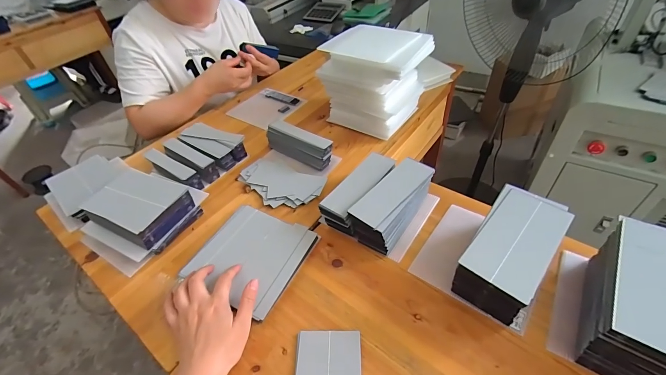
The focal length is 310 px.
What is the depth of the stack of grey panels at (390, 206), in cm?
51.0
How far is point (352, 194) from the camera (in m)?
0.512
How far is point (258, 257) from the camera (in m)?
0.487
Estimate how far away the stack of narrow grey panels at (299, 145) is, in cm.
64.4
